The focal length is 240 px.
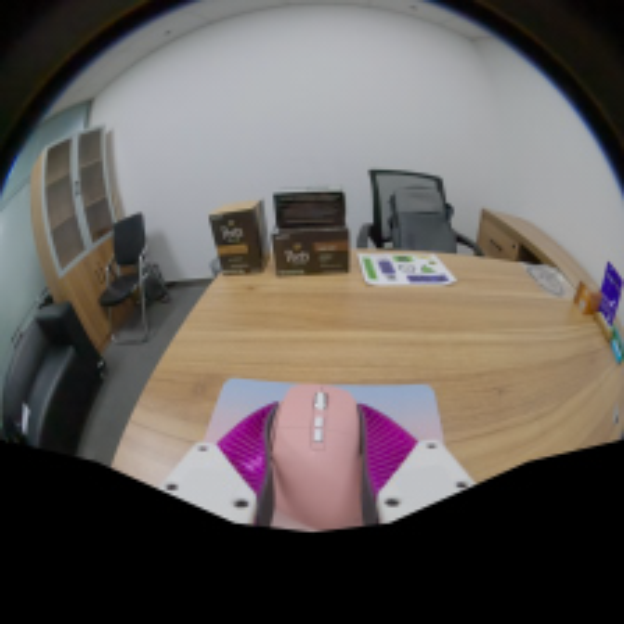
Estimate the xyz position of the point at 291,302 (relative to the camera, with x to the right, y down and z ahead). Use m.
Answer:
(-0.038, -0.016, 0.429)

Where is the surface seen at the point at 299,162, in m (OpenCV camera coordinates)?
(-0.086, -0.984, 1.401)

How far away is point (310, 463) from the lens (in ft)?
0.331

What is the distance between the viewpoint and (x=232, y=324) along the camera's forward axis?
0.390 meters

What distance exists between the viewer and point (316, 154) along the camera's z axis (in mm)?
1356

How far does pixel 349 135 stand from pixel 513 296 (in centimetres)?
140.6

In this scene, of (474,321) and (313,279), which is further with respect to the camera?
(313,279)

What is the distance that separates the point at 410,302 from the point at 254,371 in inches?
11.17

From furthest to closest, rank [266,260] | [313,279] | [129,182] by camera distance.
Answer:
[129,182]
[266,260]
[313,279]

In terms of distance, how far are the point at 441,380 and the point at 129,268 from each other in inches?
95.07

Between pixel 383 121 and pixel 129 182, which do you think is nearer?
pixel 383 121

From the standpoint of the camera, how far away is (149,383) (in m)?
0.292

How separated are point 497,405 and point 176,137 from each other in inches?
84.81

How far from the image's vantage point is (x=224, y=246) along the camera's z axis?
47.9 cm

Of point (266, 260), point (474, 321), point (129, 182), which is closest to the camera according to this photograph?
point (474, 321)

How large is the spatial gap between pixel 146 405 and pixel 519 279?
0.816 m

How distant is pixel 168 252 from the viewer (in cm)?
185.0

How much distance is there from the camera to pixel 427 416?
0.231m

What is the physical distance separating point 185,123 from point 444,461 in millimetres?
2069

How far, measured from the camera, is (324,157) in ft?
4.473

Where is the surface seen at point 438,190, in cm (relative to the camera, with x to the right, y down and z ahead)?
(69.2, -66.1, 108.4)

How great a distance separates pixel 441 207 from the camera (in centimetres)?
100.9

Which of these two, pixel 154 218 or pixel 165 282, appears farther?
pixel 165 282
